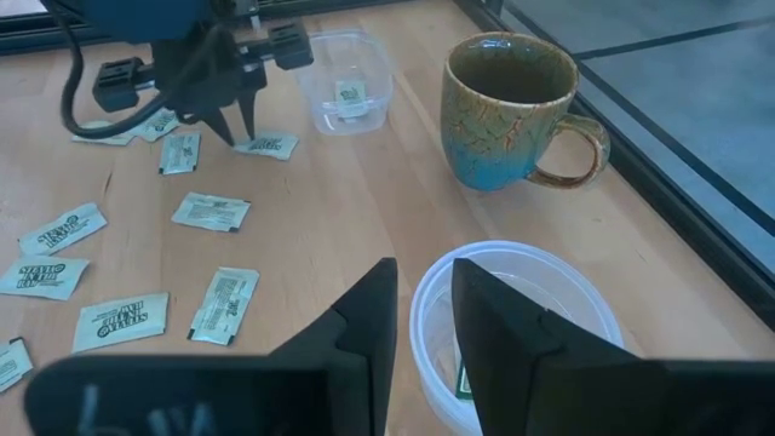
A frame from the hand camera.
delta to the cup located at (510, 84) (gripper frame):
0.10m right; 0.04m up; 0.27m forward
